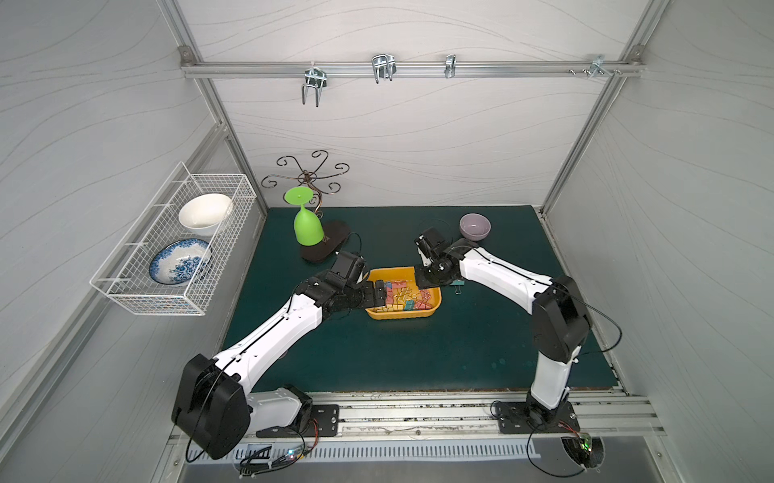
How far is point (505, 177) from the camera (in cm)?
116.1
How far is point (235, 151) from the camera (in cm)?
100.9
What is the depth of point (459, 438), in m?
0.728
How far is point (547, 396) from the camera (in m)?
0.627
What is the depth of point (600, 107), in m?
0.921
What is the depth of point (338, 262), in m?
0.637
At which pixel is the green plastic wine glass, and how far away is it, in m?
(309, 230), 0.870 m
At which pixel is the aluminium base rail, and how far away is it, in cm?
(421, 418), 76.0 cm
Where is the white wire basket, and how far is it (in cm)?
(179, 250), 65.5 cm
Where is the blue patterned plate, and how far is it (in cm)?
(176, 261), 65.9 cm
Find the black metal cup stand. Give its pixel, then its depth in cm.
(335, 232), 113.9 cm
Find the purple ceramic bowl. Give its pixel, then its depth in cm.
(474, 226), 114.9 cm
